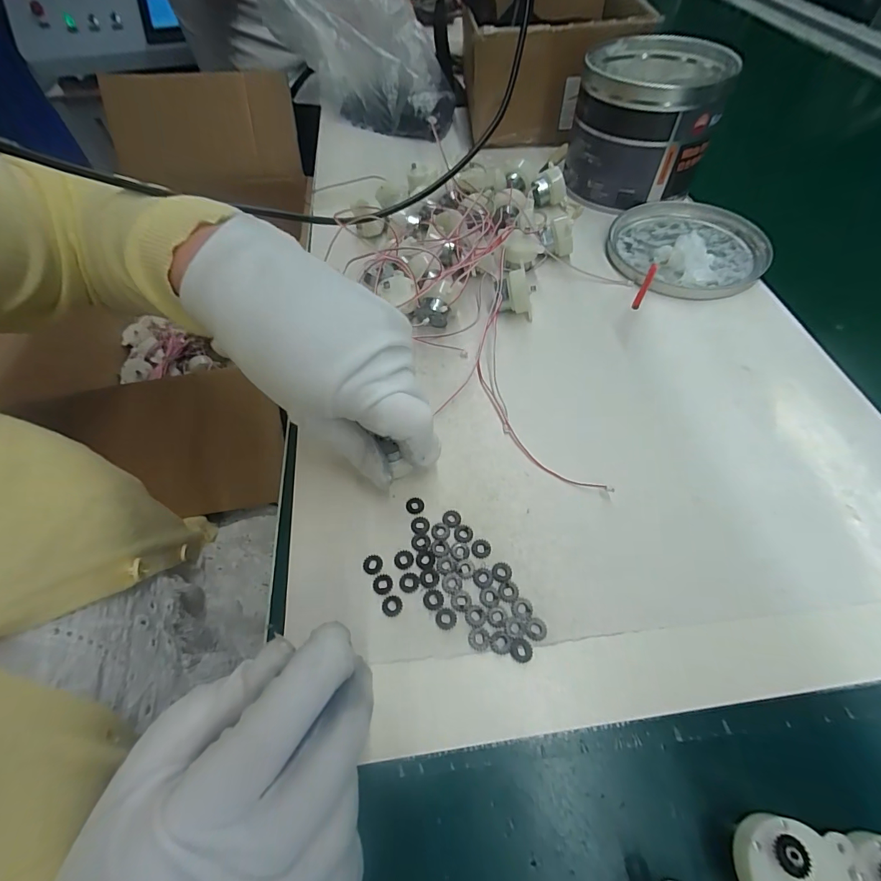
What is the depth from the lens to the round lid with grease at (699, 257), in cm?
37.4
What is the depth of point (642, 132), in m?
0.356
